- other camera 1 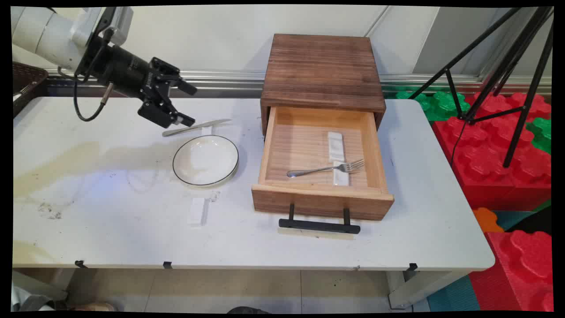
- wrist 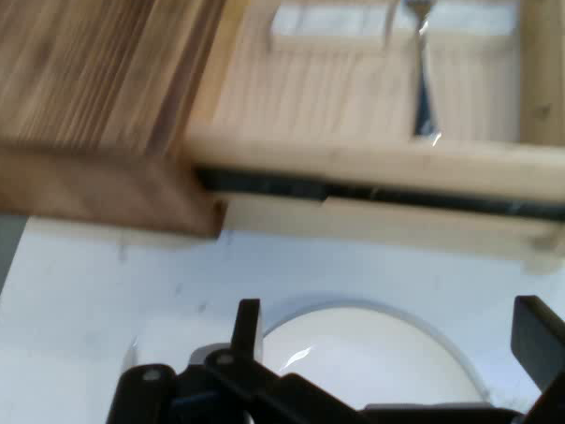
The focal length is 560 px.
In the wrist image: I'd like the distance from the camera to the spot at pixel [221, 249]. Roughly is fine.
482 millimeters
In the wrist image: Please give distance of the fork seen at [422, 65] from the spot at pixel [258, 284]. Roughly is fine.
245 millimeters
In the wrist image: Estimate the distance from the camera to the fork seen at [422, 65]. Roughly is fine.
513 millimeters
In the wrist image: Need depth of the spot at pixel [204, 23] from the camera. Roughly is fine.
428 millimeters
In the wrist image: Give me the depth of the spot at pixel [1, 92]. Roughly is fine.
423 millimeters
